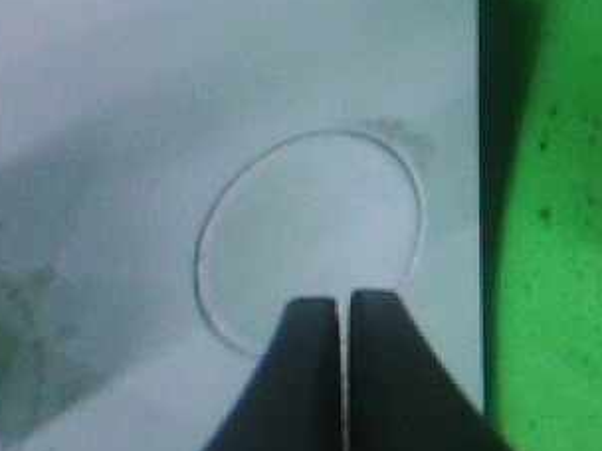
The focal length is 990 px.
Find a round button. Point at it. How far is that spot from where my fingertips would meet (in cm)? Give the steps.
Where the fingertips would meet: pixel (320, 366), depth ≈ 12.0 cm
Round button: pixel (307, 206), depth ≈ 14.0 cm
Forward = object depth - fingertip depth = 14.0 - 12.0 = 2.0 cm
Right of the fingertips ≈ -0.2 cm
Down from the fingertips ≈ -1.8 cm
Total distance = sqrt(forward^2 + right^2 + down^2) = sqrt(2.0^2 + (-0.2)^2 + (-1.8)^2) = 2.7 cm
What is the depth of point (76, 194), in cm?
12.5
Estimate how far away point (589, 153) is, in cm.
14.3
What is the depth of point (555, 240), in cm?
15.5
